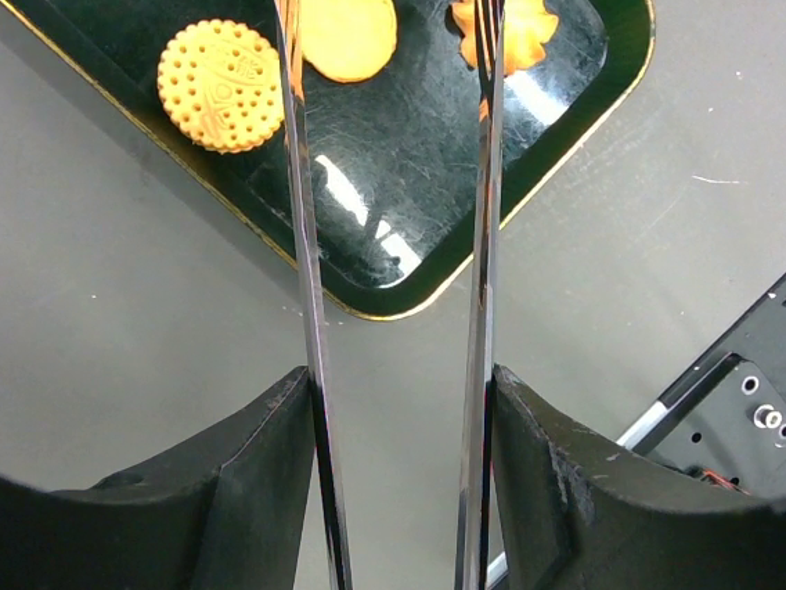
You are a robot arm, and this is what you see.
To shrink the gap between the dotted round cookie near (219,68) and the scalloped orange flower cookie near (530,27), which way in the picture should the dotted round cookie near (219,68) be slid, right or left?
right
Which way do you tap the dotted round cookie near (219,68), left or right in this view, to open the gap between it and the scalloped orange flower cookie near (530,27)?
left
